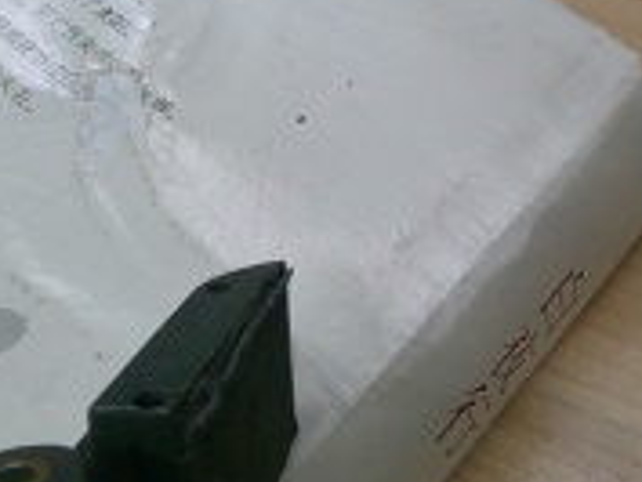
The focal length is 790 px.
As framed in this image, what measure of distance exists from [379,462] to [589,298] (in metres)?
0.052

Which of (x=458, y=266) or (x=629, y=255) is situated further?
(x=629, y=255)

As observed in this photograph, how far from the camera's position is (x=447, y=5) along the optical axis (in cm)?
14.7

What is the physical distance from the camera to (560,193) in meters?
0.123

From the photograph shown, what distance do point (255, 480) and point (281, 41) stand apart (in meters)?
0.093

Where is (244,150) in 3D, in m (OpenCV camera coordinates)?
(-0.012, -0.016, 0.141)

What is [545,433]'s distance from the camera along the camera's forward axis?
0.136 meters

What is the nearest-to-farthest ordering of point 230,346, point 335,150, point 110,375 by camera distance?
point 230,346
point 110,375
point 335,150

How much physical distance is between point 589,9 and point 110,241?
13.3 centimetres

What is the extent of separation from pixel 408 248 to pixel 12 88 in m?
0.086

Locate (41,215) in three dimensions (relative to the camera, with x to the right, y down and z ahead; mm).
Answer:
(-47, -4, 146)

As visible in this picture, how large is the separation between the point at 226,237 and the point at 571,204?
56 millimetres

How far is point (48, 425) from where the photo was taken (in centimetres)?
11.0

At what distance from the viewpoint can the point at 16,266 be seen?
5.64 inches

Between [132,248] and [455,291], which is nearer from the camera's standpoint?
[455,291]

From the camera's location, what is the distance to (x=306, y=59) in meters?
0.148

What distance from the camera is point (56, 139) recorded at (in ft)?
0.503

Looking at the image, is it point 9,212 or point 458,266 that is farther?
point 9,212

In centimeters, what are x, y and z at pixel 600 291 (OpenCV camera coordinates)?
(5.5, 1.0, 14.9)

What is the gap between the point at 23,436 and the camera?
111 millimetres

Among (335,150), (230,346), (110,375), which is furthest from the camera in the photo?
(335,150)

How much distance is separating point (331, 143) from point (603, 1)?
0.104 meters

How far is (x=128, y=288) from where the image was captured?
0.129 meters
